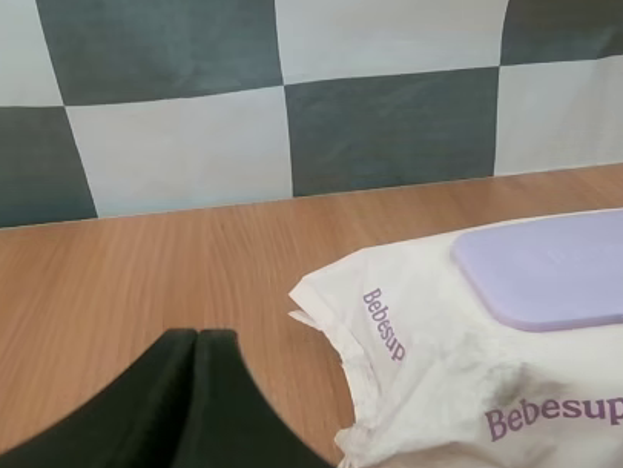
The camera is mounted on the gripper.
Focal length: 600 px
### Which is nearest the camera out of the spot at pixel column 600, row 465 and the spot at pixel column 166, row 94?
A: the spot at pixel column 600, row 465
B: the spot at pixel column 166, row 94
A

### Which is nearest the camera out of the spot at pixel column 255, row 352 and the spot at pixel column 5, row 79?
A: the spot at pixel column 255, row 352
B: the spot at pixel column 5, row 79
A

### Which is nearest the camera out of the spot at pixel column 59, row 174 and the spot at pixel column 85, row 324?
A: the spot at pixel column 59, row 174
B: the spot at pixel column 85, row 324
B

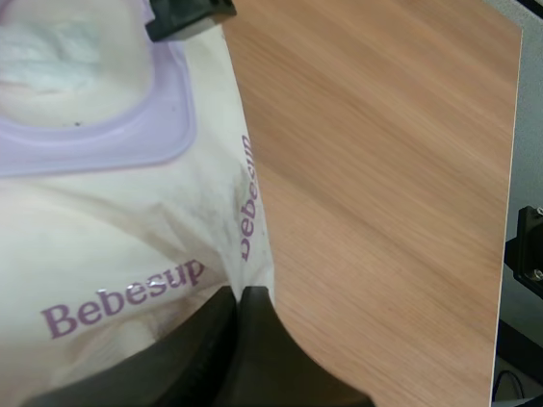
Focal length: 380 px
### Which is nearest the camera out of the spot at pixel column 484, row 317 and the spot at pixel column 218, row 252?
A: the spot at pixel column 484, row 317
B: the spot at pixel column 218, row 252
B

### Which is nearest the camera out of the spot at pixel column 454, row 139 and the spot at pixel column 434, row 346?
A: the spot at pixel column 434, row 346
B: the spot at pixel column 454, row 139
A

